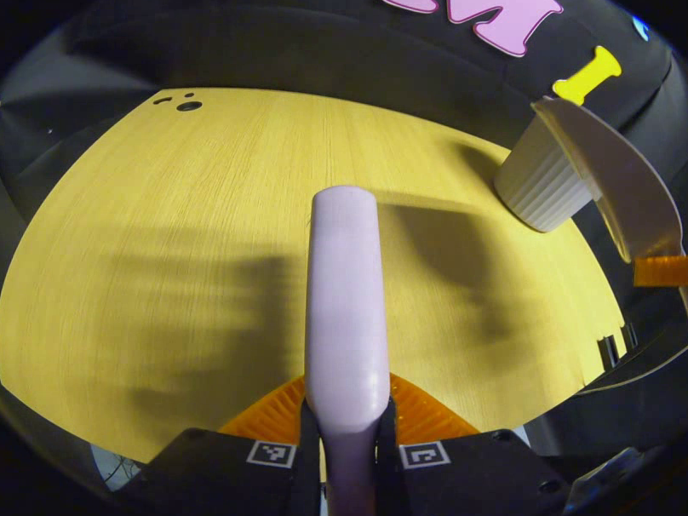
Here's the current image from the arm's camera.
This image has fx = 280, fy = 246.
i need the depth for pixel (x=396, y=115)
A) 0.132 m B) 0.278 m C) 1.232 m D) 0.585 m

D) 0.585 m

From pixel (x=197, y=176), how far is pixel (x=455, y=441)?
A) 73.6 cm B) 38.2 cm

B) 38.2 cm

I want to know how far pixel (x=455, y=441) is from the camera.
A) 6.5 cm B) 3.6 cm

A) 6.5 cm

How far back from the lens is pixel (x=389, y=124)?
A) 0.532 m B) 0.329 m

A) 0.532 m

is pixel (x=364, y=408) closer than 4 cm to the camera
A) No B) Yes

A) No

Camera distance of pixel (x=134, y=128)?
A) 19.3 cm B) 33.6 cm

B) 33.6 cm

